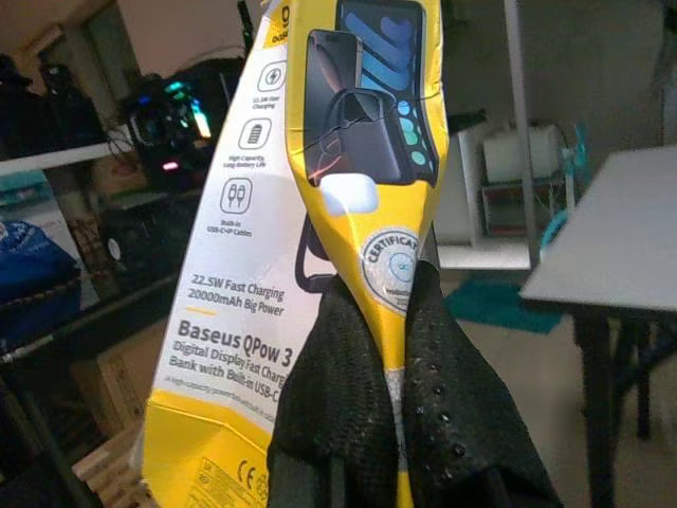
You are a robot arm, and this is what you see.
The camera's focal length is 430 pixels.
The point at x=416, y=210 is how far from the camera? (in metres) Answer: 0.080 m
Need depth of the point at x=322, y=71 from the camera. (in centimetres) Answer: 9.6 cm
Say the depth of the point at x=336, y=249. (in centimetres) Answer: 8.0 cm
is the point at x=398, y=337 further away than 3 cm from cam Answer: yes
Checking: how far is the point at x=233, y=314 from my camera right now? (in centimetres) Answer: 13.3 cm
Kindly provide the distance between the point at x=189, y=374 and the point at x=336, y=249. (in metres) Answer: 0.082 m
